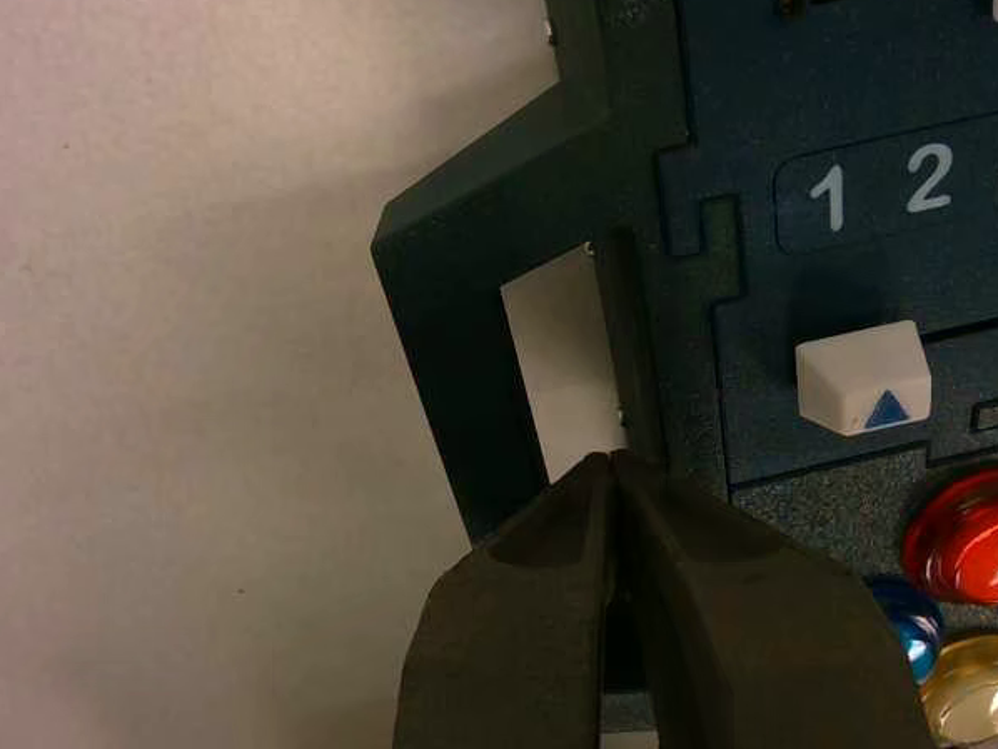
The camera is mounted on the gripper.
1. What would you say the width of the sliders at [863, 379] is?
~1.9 centimetres
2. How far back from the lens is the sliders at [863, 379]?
~10.6 centimetres
